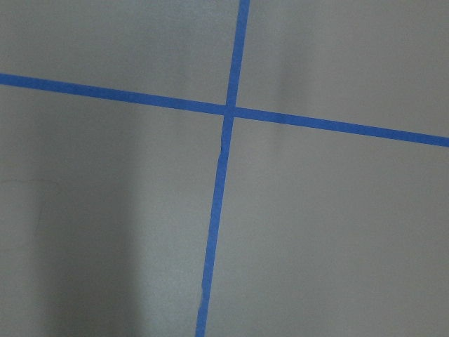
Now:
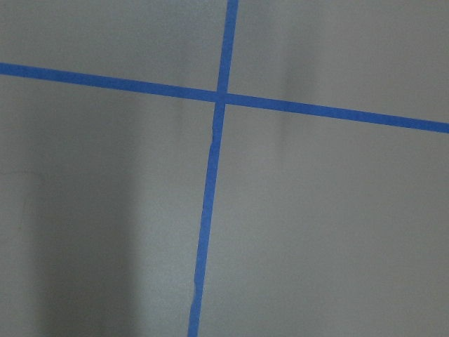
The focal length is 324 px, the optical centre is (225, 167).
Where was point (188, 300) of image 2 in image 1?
[195, 304]
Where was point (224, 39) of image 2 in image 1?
[233, 56]
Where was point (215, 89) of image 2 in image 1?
[224, 103]
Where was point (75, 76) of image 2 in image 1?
[91, 90]
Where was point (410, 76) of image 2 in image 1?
[409, 92]
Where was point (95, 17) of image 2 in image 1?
[111, 33]
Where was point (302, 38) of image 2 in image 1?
[306, 55]
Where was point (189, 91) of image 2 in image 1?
[199, 105]
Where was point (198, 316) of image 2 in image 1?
[204, 320]
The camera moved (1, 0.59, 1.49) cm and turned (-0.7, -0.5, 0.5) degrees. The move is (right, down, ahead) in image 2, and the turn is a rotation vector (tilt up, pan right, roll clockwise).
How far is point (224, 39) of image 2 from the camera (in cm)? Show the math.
In image 1: (233, 56)
Lens distortion: small
Corrected for the turn = (233, 56) rotated by (0.7, 0.5, -0.5) degrees = (235, 51)
Shift in y = 51 - 39 = 12 px
Pixels from centre = 51 - 167 = -116 px
Depth = (focal length × move down - pixels from centre × move ahead) / shift = (324 × 0.59 - (-116) × 1.49) / 12 = (191.16 - (-172.84)) / 12 = 364 / 12 = 30.3 cm
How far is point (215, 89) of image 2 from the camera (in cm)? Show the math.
In image 1: (224, 103)
Lens distortion: small
Corrected for the turn = (224, 103) rotated by (0.7, 0.5, -0.5) degrees = (226, 99)
Shift in x = 226 - 215 = 11 px
Pixels from centre = 226 - 225 = 1 px
Depth = (focal length × move right - pixels from centre × move ahead) / shift = (324 × 1 - 1 × 1.49) / 11 = (324 - 1.49) / 11 = 322.51 / 11 = 29.3 cm
